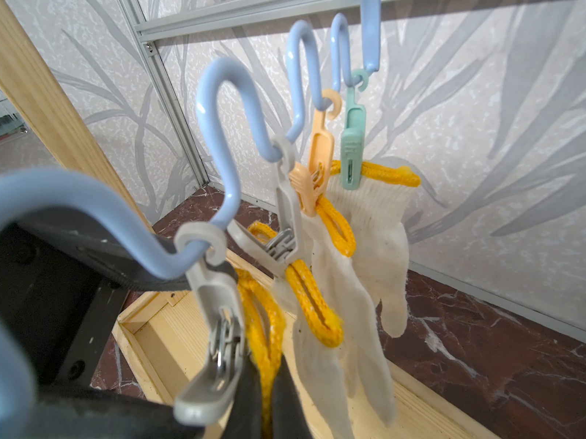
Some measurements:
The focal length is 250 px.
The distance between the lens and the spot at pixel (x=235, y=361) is 0.09 metres.
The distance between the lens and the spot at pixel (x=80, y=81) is 0.49 metres.
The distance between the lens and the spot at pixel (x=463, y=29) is 0.29 metres.
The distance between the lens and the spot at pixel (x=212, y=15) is 0.40 metres.
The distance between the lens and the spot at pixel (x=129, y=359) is 0.35 metres.
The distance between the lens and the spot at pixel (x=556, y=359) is 0.36 metres.
